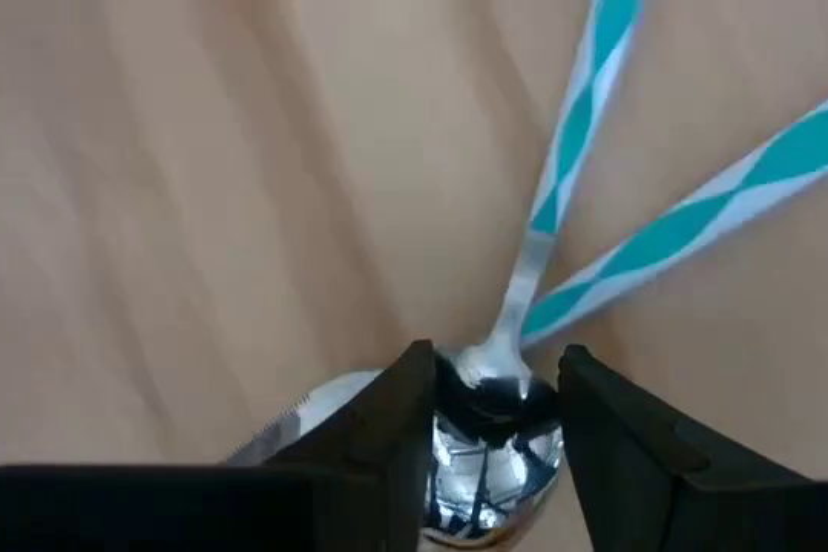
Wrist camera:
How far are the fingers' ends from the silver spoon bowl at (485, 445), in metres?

0.018 m

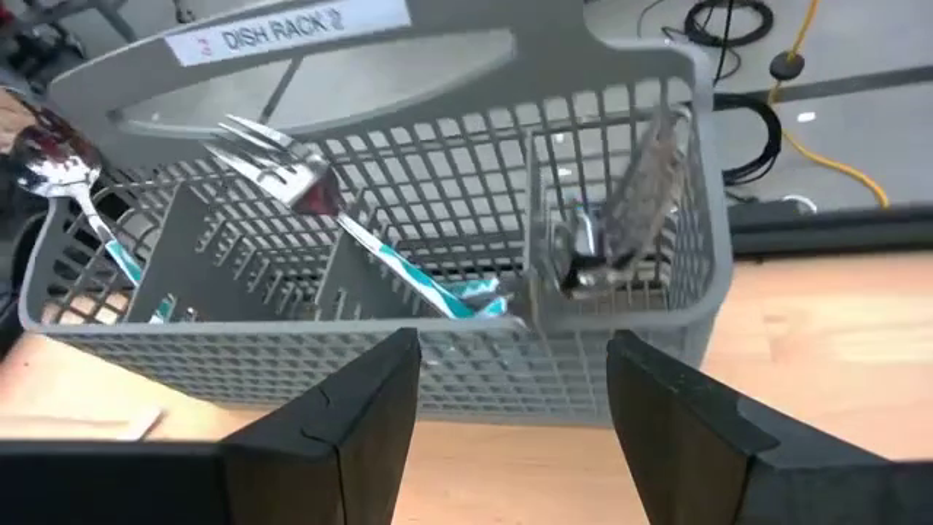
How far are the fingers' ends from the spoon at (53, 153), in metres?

0.254 m

